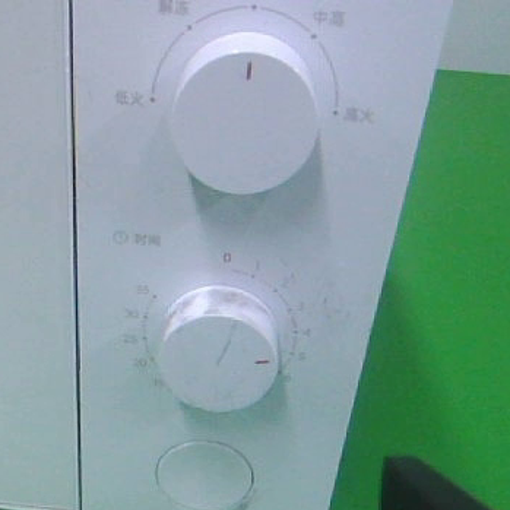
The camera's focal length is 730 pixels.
| the top knob at (246, 110) aperture needed (meters) | 0.035 |
| true distance the button at (206, 477) to the timer knob at (215, 345) (meters) | 0.071 |
| the timer knob at (215, 345) physical width (meters) | 0.035 |
